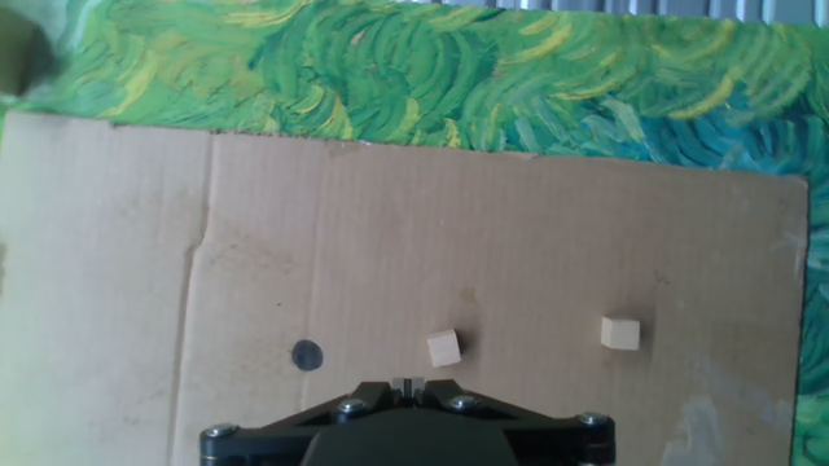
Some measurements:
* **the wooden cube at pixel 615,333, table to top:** 0.020 meters
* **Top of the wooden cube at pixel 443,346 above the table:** 0.019 meters
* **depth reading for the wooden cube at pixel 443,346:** 0.399 meters
